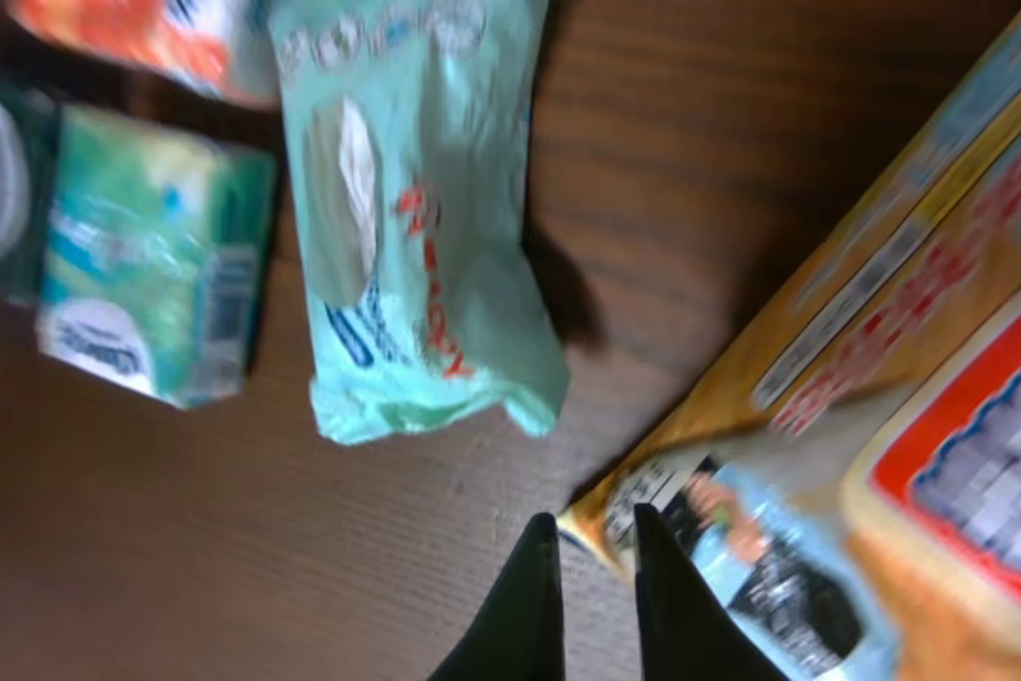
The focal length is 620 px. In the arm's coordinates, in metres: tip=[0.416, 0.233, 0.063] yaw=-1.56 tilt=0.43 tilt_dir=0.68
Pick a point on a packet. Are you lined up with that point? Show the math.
Packet: at (157, 237)
Where the gripper would land: (650, 451)
Gap right in the image ≈ -0.129 m
Gap up in the image ≈ 0.054 m
Image right, in the arm's axes = (cos(yaw), sin(yaw)) = (cos(-1.56), sin(-1.56)) = (0.011, -1.000)
Image up, in the arm's axes = (-sin(yaw), cos(yaw)) = (1.000, 0.011)
Move = gap right × image right + gap up × image up = -0.129 × (0.011, -1.000) + 0.054 × (1.000, 0.011) = (0.053, 0.130) m
New position = tip + move = (0.416, 0.233) + (0.053, 0.130) = (0.469, 0.363) m
Length of the move = √(0.053² + 0.130²) = 0.140 m
Lined up (within 0.02 m)? 0.140 ≥ 0.02, so no
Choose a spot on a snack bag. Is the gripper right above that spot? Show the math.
Snack bag: at (405, 72)
Where the gripper would land: (650, 451)
Gap right in the image ≈ -0.048 m
Gap up in the image ≈ 0.088 m
Image right, in the arm's axes = (cos(yaw), sin(yaw)) = (cos(-1.56), sin(-1.56)) = (0.011, -1.000)
Image up, in the arm's axes = (-sin(yaw), cos(yaw)) = (1.000, 0.011)
Move = gap right × image right + gap up × image up = -0.048 × (0.011, -1.000) + 0.088 × (1.000, 0.011) = (0.087, 0.049) m
New position = tip + move = (0.416, 0.233) + (0.087, 0.049) = (0.503, 0.282) m
Length of the move = √(0.087² + 0.049²) = 0.100 m
Lined up (within 0.02 m)? 0.100 ≥ 0.02, so no
